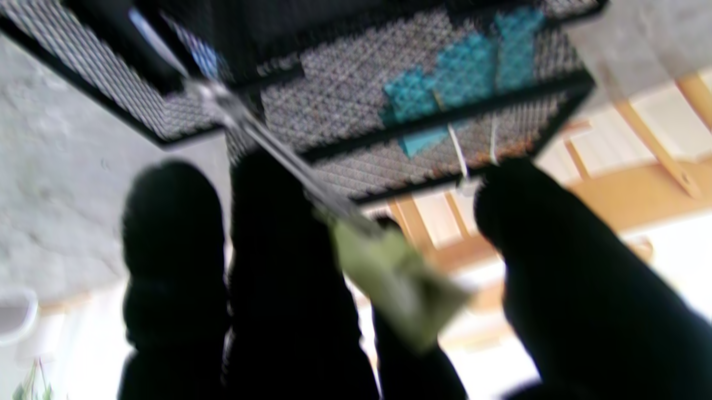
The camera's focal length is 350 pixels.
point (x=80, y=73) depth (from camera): 5 inches
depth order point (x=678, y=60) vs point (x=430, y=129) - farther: point (x=678, y=60)
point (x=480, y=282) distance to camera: 12 inches
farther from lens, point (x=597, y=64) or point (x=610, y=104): point (x=610, y=104)
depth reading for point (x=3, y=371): 18 inches
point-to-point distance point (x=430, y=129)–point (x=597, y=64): 10 inches
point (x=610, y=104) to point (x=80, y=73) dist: 16 inches
